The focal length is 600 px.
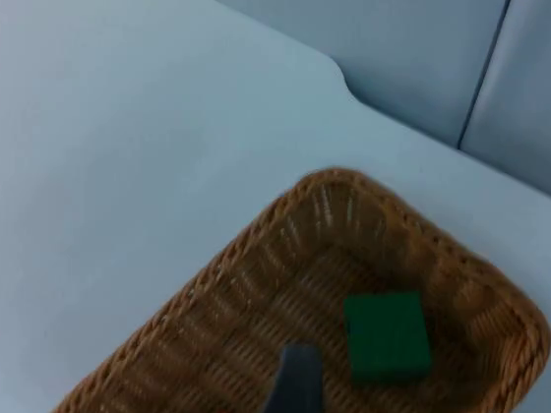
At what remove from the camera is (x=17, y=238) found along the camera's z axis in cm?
49.4

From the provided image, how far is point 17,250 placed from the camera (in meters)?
0.49

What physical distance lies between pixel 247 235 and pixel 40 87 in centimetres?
28.6

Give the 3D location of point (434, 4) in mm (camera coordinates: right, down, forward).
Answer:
(108, -138, 418)

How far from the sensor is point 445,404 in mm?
388

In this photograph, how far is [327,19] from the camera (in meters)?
0.50

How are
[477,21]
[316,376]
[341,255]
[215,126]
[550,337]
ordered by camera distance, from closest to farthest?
[316,376] < [550,337] < [477,21] < [341,255] < [215,126]

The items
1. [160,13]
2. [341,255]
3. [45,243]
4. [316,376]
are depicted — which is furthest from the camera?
[160,13]

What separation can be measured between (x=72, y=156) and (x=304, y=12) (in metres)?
0.24

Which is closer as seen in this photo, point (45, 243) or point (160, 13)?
point (45, 243)

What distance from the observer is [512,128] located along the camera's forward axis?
47.1 centimetres

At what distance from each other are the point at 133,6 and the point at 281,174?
0.805 ft

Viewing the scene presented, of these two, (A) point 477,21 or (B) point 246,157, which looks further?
(B) point 246,157

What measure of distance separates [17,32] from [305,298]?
39.8 cm

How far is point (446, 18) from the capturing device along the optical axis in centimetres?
42.2

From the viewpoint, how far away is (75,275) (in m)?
0.47

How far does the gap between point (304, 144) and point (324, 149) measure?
18mm

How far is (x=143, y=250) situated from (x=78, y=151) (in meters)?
0.12

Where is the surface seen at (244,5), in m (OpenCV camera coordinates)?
(-0.029, -0.187, 0.566)

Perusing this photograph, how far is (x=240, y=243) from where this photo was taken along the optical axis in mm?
401

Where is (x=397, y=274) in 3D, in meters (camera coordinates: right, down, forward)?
(0.086, 0.049, 0.427)

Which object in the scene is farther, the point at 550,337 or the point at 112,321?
the point at 112,321

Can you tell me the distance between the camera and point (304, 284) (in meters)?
0.44
